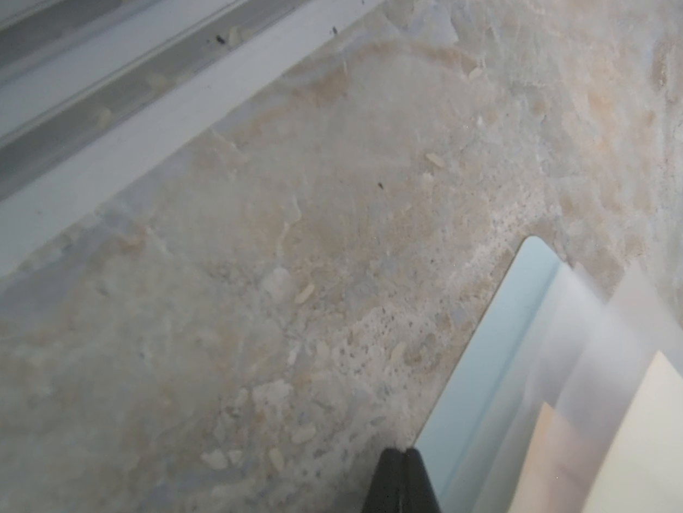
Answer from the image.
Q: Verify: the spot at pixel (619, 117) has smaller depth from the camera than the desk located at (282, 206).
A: No.
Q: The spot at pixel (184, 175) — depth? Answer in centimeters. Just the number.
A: 9.0
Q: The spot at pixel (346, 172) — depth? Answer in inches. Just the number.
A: 4.0
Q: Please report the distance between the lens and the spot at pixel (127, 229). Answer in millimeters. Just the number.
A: 87
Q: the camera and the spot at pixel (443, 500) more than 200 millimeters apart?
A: No.
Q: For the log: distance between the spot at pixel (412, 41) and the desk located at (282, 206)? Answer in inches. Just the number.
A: 2.5
